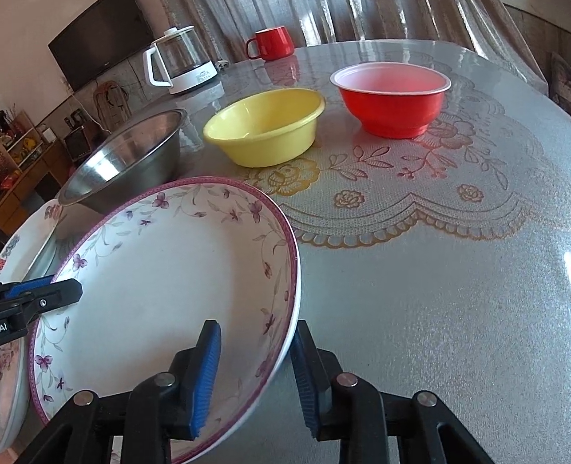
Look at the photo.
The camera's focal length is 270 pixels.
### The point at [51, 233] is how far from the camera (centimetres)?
Approximately 21.1 cm.

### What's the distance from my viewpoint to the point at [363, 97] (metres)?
The camera is 0.197 m from the point at [363, 97].

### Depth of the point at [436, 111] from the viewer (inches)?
That's 7.8 in.

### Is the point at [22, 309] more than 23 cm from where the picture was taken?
no

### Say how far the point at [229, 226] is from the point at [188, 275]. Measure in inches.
approx 1.7 in

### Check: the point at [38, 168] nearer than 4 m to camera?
yes

